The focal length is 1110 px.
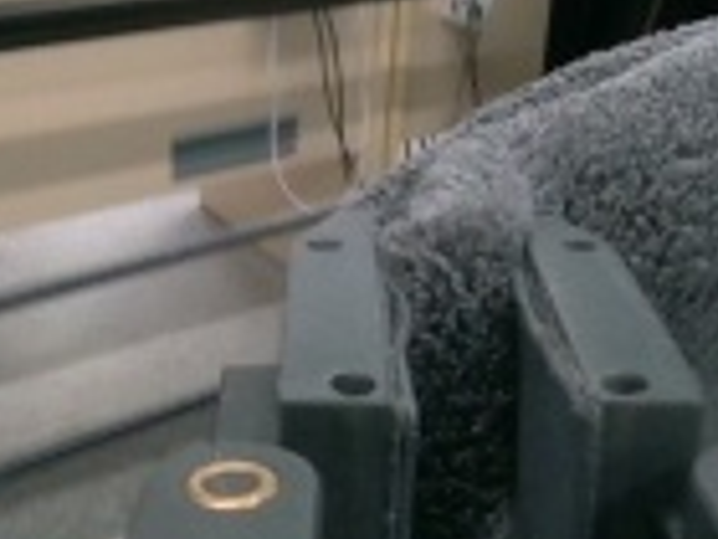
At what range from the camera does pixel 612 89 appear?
4.96 inches

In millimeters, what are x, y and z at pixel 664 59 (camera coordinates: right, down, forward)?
(38, -26, 139)

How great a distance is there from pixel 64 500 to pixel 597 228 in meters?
1.462

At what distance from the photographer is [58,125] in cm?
145.0

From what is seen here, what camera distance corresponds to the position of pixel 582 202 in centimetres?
11.4

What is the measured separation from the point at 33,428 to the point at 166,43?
1.918 feet

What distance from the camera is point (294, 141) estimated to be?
5.552ft

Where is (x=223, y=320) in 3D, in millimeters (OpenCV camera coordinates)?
(-234, 86, 1900)

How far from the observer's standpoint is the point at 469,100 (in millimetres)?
1835

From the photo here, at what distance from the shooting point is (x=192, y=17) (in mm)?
1122

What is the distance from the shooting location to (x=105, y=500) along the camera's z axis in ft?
4.879

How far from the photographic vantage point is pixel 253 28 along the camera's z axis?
1.563 metres

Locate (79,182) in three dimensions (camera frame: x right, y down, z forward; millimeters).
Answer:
(-383, -120, 1505)

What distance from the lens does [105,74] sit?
1460mm
